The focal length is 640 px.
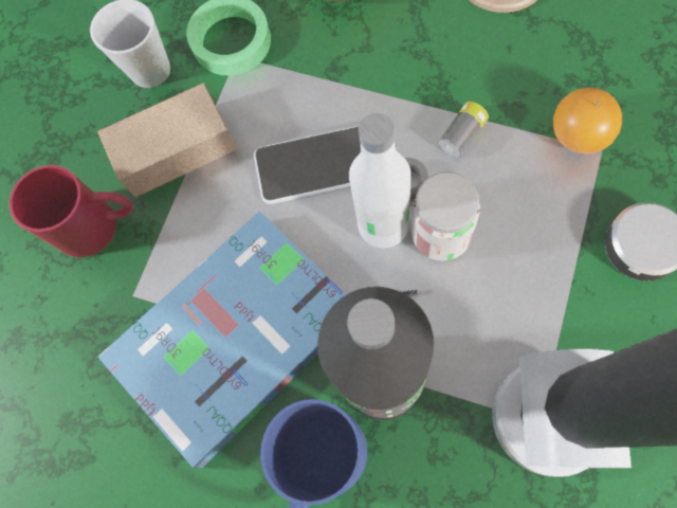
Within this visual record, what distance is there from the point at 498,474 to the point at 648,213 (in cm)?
33.0

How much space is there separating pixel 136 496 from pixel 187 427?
9.5 centimetres

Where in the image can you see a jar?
[444, 215]

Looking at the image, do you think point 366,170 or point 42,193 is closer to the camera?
point 366,170

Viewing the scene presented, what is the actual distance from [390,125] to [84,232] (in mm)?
388

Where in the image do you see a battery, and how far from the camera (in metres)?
(463, 129), 0.750 metres

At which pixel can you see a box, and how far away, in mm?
[166,141], 759 mm

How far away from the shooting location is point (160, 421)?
0.68 metres

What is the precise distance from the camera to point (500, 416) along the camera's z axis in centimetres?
64.6

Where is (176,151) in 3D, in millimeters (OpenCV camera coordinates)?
(-186, -118, 754)

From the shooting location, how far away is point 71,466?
0.71m

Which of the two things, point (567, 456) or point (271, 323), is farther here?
point (271, 323)

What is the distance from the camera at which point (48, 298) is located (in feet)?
2.52

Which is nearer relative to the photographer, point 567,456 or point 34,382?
point 567,456

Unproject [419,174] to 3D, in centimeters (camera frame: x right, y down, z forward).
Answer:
(9.7, -9.6, 76.4)

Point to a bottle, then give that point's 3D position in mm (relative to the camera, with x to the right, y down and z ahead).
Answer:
(380, 184), at (39, -65, 597)

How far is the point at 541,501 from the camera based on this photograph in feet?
2.14

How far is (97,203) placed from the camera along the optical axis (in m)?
0.75

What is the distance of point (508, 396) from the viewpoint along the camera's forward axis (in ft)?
2.14

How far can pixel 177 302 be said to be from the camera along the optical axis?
2.365 ft

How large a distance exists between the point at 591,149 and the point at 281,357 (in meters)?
0.42
